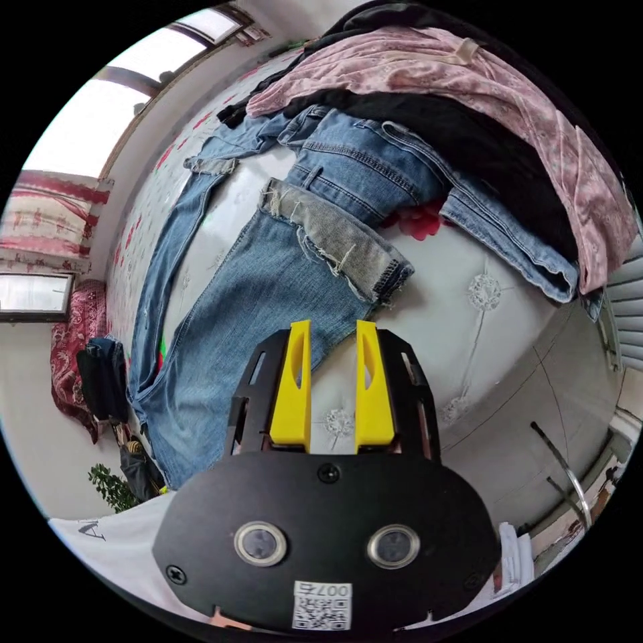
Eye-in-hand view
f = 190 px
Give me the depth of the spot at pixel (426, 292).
164 millimetres from the camera.
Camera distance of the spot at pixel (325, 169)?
Around 166 millimetres.
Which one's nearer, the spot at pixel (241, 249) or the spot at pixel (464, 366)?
Should be the spot at pixel (464, 366).
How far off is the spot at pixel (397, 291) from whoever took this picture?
174 millimetres or so.
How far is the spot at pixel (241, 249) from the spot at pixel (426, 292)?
It's about 230 millimetres.
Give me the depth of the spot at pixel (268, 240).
Its depth is about 212 millimetres.
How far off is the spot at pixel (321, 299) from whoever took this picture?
Maybe 193 millimetres.
